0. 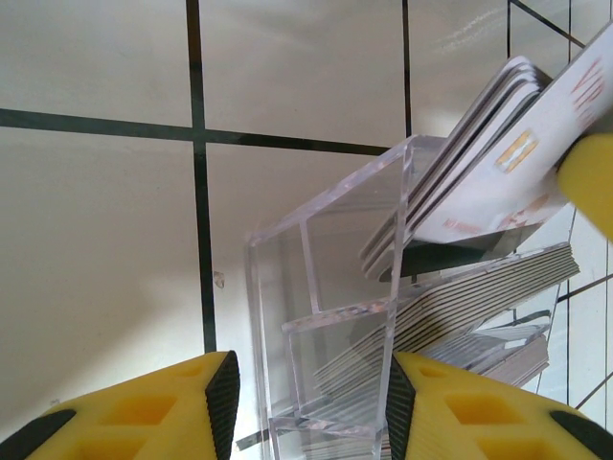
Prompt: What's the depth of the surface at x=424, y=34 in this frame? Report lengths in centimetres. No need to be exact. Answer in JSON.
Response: {"estimate_cm": 18}

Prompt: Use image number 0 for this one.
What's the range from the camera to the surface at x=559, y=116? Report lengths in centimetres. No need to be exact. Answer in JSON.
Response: {"estimate_cm": 8}

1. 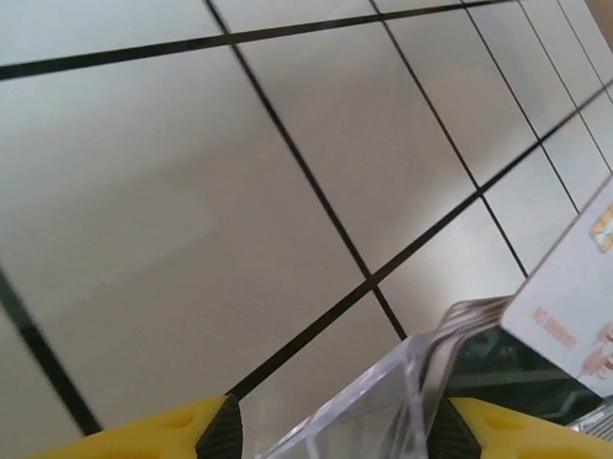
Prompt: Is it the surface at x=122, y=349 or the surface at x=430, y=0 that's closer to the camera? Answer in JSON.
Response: {"estimate": "surface at x=122, y=349"}

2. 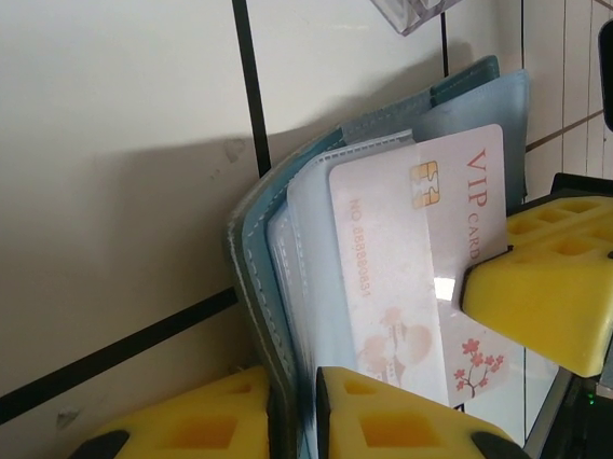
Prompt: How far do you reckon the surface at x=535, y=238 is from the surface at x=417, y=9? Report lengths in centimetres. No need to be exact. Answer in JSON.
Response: {"estimate_cm": 8}

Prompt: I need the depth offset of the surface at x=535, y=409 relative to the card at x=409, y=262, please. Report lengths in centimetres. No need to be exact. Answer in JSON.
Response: {"estimate_cm": 20}

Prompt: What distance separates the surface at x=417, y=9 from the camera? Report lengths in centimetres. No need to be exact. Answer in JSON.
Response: {"estimate_cm": 14}

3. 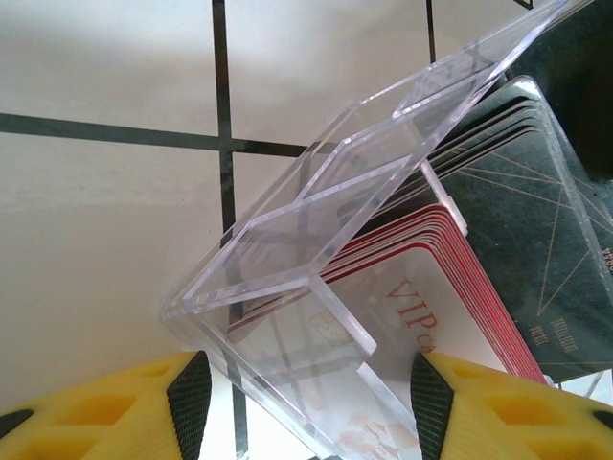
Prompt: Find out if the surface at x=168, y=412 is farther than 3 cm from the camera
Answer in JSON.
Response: {"estimate": true}

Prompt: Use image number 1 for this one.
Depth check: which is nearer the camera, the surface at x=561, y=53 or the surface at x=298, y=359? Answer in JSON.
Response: {"estimate": "surface at x=298, y=359"}

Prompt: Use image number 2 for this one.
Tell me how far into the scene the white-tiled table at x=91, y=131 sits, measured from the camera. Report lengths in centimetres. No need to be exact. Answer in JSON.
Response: {"estimate_cm": 7}

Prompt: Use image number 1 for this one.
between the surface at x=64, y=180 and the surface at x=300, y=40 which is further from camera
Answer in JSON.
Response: {"estimate": "surface at x=300, y=40"}

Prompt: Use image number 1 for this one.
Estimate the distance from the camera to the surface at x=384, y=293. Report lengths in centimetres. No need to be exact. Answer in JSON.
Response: {"estimate_cm": 18}

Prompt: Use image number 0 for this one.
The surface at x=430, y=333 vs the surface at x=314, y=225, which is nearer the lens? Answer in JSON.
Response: {"estimate": "surface at x=430, y=333"}

